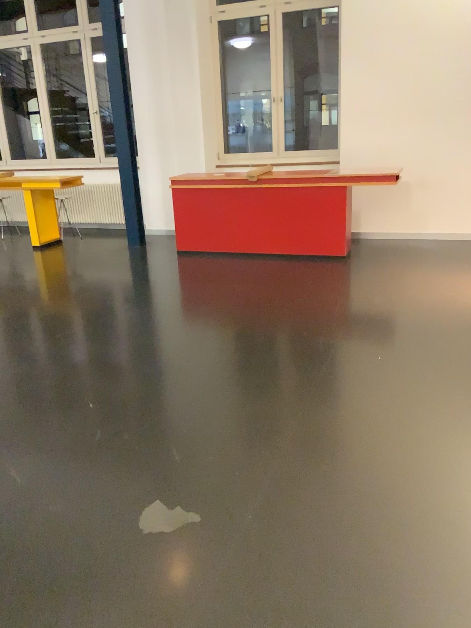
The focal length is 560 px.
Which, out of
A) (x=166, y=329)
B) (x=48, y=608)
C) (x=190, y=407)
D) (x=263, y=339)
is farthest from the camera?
(x=166, y=329)

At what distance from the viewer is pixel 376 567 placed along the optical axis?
6.17ft

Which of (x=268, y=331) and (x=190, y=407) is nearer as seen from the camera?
(x=190, y=407)

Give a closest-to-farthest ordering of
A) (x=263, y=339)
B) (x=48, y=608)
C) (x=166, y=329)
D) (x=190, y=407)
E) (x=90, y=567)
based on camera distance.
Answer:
(x=48, y=608), (x=90, y=567), (x=190, y=407), (x=263, y=339), (x=166, y=329)

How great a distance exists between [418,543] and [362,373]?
54.6 inches

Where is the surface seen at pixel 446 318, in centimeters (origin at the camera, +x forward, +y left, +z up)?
(404, -153, -3)

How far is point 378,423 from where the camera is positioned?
8.98ft

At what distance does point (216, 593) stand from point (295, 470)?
720 millimetres

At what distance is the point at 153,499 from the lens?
2270mm

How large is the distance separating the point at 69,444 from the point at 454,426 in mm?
1845

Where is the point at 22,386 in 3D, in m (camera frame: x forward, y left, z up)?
(3.32, 1.27, -0.44)

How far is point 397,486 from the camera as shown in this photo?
7.45 feet

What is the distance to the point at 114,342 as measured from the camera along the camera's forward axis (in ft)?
12.9

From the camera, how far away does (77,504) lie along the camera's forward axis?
2259 millimetres

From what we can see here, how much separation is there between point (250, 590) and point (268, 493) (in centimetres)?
49

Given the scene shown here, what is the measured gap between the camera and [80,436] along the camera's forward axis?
275 cm

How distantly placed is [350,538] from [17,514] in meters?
1.29

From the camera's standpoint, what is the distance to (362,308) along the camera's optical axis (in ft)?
14.3

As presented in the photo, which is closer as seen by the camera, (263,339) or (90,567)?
(90,567)

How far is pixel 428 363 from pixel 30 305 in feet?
10.8

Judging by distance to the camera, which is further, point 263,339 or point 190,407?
point 263,339

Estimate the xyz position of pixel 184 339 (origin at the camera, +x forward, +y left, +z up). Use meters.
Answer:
(3.91, 0.36, -0.18)

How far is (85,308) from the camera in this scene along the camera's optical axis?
4664 mm
